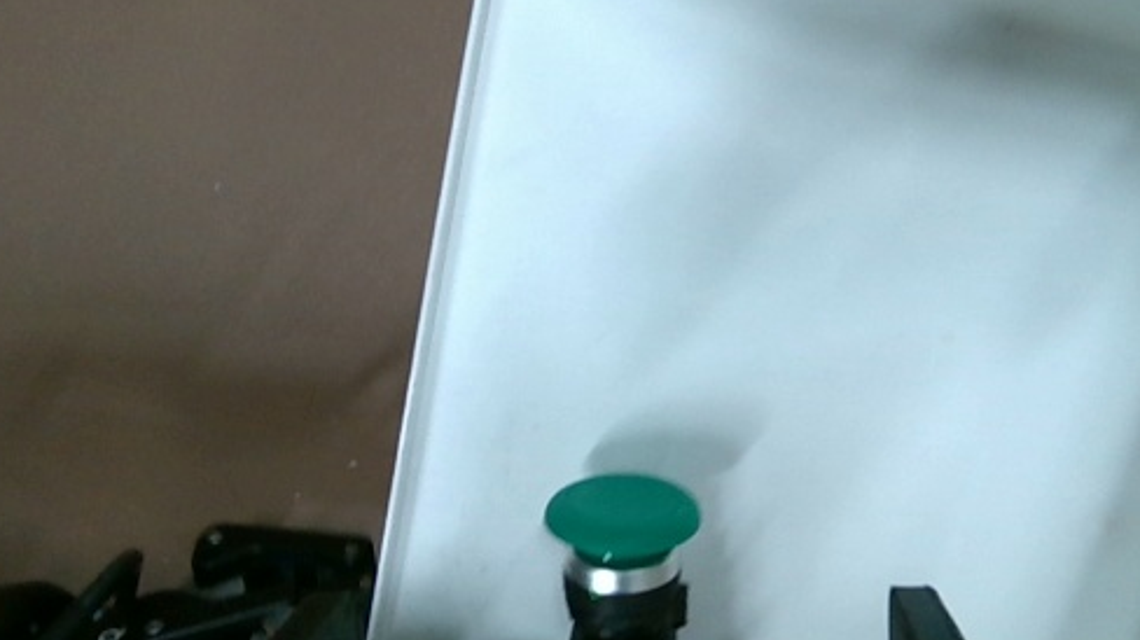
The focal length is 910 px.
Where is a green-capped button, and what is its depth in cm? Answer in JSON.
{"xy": [624, 519], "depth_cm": 22.5}
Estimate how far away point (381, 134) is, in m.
0.306
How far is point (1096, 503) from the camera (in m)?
0.243
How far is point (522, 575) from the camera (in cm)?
25.2
